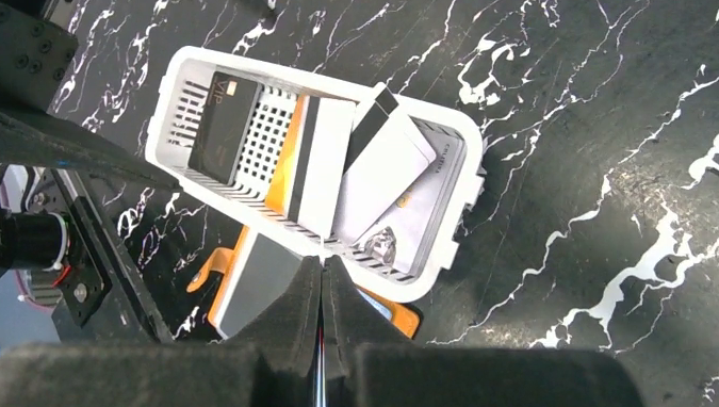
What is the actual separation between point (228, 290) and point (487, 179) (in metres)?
0.21

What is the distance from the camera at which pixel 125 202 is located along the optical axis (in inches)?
17.94

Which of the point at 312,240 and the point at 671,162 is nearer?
the point at 671,162

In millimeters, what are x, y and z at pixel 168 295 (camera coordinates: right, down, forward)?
(-174, 84, 409)

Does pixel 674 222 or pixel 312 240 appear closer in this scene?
pixel 674 222

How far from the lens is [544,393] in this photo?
1.26 inches

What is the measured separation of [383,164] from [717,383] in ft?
0.61

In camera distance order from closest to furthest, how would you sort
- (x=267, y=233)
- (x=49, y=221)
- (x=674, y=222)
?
1. (x=674, y=222)
2. (x=267, y=233)
3. (x=49, y=221)

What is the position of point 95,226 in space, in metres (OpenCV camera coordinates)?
(-0.287, 0.025, 0.480)

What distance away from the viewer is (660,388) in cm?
22.5

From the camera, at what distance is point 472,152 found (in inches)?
9.35

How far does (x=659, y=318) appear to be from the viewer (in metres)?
0.23

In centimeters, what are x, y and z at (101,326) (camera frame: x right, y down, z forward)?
(-26.9, 12.9, 46.2)

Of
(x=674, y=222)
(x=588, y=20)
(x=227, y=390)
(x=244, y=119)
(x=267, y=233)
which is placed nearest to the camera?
(x=227, y=390)

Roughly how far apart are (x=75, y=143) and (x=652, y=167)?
0.865 feet

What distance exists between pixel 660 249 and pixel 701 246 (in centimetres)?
1.5

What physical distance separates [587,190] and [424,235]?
8.9 centimetres

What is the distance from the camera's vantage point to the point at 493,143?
27.4 centimetres

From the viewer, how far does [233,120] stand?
14.43 inches

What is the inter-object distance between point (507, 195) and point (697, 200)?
0.09 meters

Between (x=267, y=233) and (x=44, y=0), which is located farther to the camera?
(x=267, y=233)

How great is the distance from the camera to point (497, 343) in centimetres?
26.3

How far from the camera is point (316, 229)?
295 millimetres
